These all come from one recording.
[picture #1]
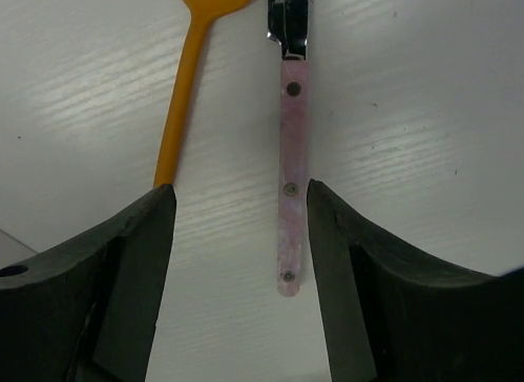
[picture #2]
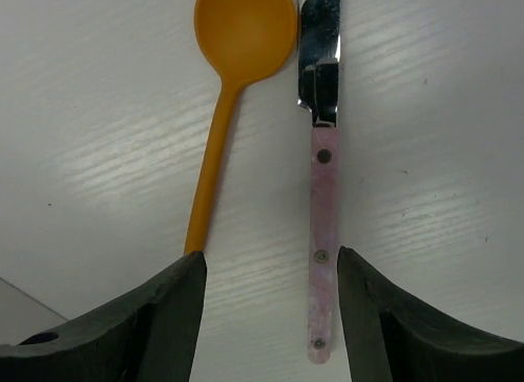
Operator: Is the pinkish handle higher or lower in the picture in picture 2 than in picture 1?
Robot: Lower.
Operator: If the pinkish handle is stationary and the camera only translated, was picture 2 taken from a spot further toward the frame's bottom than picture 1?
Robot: No.
